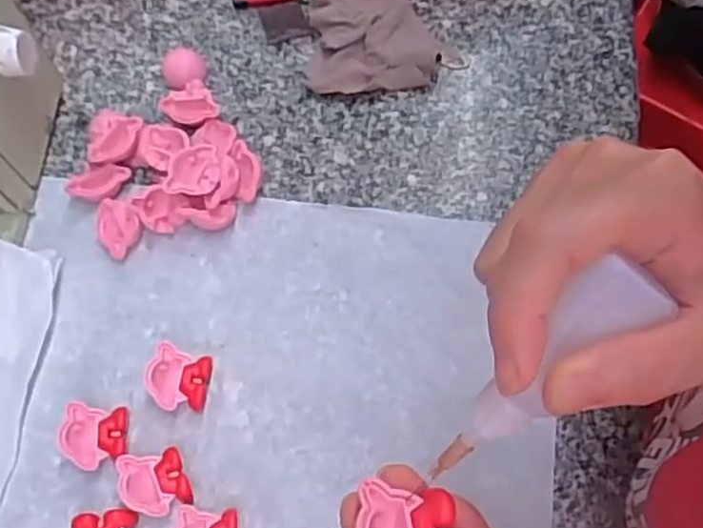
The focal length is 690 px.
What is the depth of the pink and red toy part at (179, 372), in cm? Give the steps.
Edges: (168, 341), (168, 411)
Physical span ≈ 4.0 cm
Span in the image = 411 - 341 = 70 px
Distance from the camera = focal length × physical span / span in the image = 690 × 4.0 / 70 = 39.4 cm
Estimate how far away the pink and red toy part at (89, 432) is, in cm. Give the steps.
Edges: (58, 436), (127, 436)
Physical span ≈ 3.8 cm
Span in the image = 127 - 58 = 69 px
Distance from the camera = focal length × physical span / span in the image = 690 × 3.8 / 69 = 38.0 cm
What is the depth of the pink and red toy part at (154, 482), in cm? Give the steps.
Edges: (117, 487), (191, 487)
Physical span ≈ 4.0 cm
Span in the image = 191 - 117 = 74 px
Distance from the camera = focal length × physical span / span in the image = 690 × 4.0 / 74 = 37.3 cm
